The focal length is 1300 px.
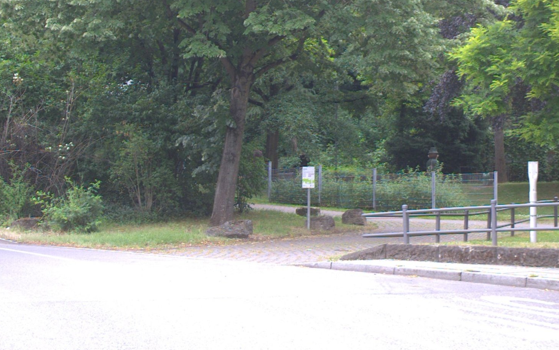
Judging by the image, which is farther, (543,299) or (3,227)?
(3,227)

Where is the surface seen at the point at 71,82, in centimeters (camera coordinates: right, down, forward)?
(-547, -240, 3419)

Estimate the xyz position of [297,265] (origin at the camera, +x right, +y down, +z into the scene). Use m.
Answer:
(0.29, 1.42, 20.75)

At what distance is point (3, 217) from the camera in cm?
3031

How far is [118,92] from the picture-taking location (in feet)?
109

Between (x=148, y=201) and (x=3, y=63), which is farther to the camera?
(x=148, y=201)

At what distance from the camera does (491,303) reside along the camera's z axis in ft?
48.4

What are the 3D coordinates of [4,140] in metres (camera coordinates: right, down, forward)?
(-6.42, -0.79, 30.40)

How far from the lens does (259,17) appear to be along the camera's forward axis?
31.2 metres

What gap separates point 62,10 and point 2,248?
5.01 meters

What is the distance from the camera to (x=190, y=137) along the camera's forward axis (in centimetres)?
3311

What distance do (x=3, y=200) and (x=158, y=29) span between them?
5.75 metres

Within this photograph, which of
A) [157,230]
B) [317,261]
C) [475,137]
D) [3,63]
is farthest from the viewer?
[475,137]

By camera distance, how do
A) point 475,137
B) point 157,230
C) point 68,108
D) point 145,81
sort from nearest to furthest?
1. point 157,230
2. point 68,108
3. point 145,81
4. point 475,137

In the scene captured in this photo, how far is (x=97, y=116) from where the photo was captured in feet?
108

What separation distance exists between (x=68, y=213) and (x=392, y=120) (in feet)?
117

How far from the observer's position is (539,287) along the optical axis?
1639cm

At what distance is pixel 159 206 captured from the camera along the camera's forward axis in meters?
33.0

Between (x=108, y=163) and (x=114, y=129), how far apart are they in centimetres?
89

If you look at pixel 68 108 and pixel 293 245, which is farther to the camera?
pixel 68 108

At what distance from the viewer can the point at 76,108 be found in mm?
33599

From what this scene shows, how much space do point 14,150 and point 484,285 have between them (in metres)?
17.7

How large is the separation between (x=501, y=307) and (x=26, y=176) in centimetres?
2342
